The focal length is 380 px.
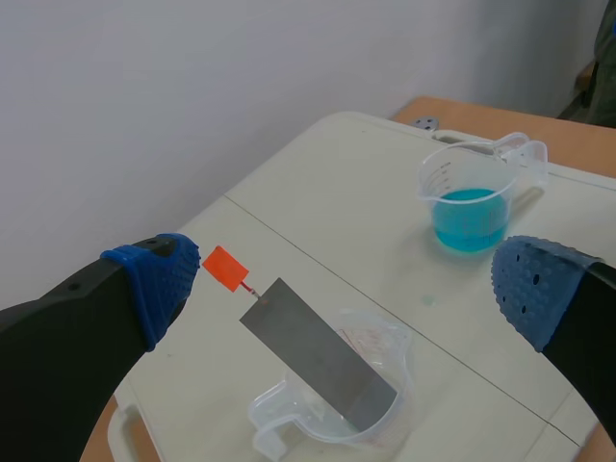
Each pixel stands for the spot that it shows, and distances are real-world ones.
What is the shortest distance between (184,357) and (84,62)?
465 millimetres

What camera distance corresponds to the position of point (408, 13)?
0.92m

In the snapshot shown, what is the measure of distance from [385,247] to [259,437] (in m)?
0.24

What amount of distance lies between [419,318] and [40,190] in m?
0.59

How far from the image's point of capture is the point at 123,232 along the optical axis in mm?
698

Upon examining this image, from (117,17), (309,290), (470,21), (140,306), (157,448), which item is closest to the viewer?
(140,306)

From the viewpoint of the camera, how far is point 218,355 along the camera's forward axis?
0.41 meters

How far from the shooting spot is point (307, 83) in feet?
2.69

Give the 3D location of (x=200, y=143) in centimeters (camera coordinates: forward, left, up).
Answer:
(72.7, 21.3, 18.3)

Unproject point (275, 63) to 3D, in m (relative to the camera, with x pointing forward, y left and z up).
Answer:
(0.754, 0.071, 0.352)

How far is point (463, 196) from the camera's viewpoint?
429mm

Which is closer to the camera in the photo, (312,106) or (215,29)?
(215,29)

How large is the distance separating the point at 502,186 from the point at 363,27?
0.62m

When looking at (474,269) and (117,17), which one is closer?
(474,269)

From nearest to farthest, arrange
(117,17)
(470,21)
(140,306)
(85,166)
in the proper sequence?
(140,306) < (117,17) < (85,166) < (470,21)

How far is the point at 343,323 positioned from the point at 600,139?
0.71m

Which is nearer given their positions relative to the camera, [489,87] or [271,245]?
[271,245]

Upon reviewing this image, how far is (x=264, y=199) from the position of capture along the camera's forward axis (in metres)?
0.58

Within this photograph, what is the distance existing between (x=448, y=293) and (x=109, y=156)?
574 mm

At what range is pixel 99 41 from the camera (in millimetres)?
563

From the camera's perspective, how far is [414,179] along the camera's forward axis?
1.659 ft

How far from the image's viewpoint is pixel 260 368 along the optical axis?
0.39 metres

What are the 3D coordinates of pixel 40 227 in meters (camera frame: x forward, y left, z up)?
(0.608, 0.439, 0.018)
